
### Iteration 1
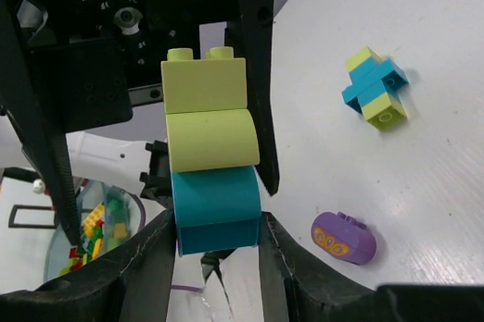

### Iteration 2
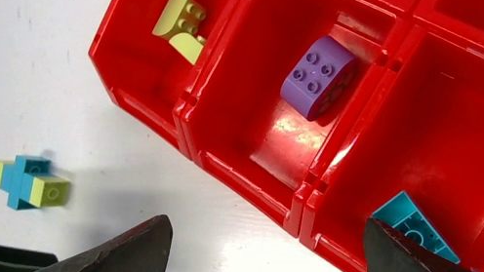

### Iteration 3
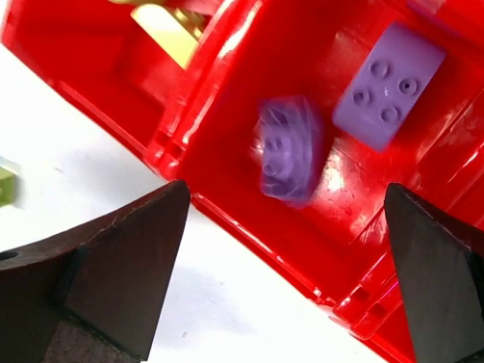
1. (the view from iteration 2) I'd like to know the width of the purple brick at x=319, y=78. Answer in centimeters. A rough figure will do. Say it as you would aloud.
Six centimetres.
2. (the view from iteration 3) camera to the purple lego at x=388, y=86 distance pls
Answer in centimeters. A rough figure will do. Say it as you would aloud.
Eighteen centimetres.
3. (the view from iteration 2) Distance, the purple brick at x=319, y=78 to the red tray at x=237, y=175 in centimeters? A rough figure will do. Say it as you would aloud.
Ten centimetres.
